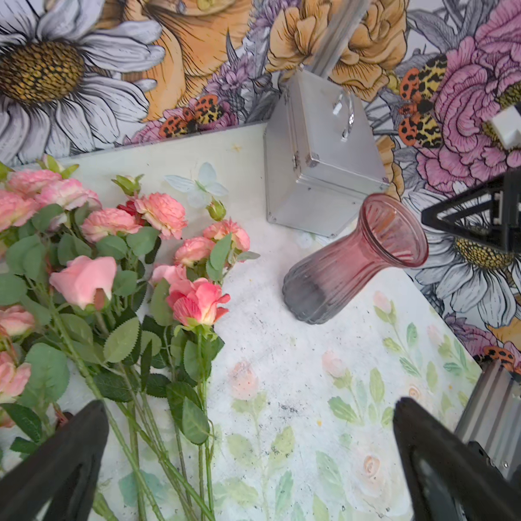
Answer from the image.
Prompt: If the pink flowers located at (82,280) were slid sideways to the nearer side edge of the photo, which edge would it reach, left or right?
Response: Left

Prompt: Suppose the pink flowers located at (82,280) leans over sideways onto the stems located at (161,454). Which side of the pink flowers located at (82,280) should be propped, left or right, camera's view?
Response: Right

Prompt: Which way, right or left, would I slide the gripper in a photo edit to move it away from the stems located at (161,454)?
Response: Right

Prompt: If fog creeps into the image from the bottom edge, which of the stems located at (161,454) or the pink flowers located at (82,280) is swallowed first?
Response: The stems

